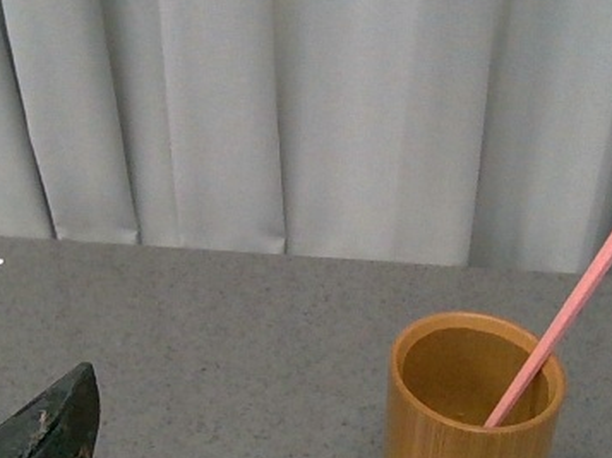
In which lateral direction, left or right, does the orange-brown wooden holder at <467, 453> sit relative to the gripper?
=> Right.
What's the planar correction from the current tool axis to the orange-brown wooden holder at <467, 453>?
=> Move the gripper 2.4 in right and 6.6 in down.
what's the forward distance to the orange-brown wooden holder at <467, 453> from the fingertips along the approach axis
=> Close to 5.4 in.
